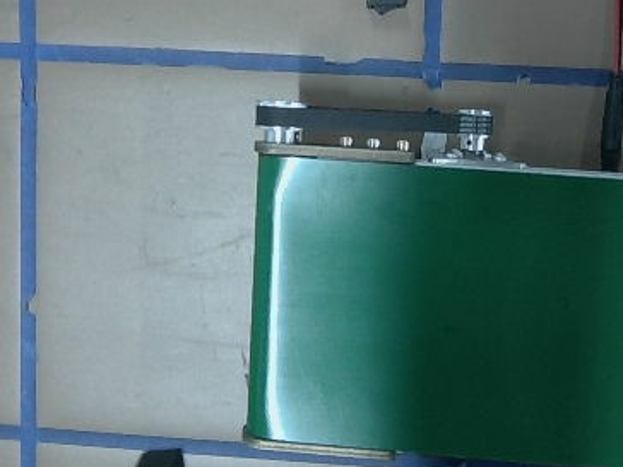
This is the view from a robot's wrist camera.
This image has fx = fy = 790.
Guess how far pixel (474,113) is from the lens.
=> Roughly 41.0 cm from the viewpoint.
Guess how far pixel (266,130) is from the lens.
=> Roughly 39.8 cm from the viewpoint.
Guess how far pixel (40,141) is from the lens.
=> Roughly 48.5 cm from the viewpoint.
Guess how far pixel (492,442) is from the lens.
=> Roughly 40.8 cm from the viewpoint.
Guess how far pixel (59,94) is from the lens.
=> Roughly 47.8 cm from the viewpoint.
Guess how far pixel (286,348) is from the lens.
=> Roughly 41.3 cm from the viewpoint.
